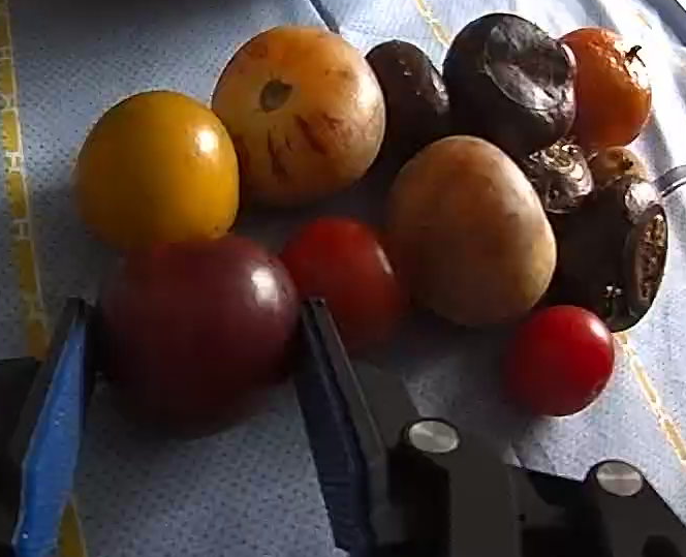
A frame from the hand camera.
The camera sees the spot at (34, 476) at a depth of 73 mm.
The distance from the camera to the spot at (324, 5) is 211 mm.
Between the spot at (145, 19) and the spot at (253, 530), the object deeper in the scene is the spot at (145, 19).
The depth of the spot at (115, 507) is 117 mm.
